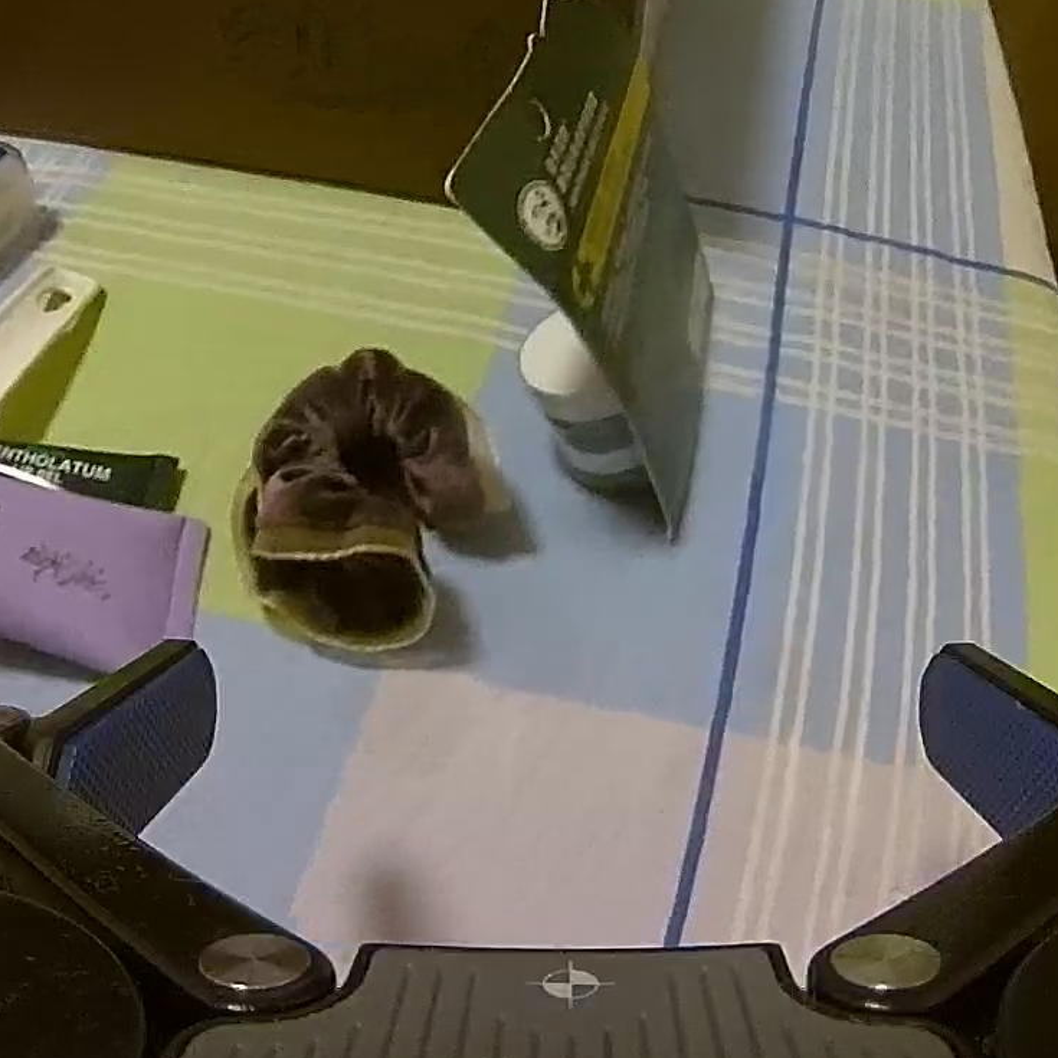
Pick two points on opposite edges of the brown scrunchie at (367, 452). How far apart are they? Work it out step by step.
True span: about 6.4 cm
Edges: (290, 633), (423, 372)
Span in pixels = sqrt((423 - 290)^2 + (633 - 372)^2) = 293 px
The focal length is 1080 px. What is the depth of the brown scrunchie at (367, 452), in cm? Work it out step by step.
Depth = focal length * true span / span in pixels = 1080 * 6.4 / 293 = 23.6 cm
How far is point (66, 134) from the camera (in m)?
0.34
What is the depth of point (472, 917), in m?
0.19
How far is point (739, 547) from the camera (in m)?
0.26
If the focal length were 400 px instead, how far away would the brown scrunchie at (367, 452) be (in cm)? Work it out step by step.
Depth = focal length * true span / span in pixels = 400 * 6.4 / 293 = 8.7 cm
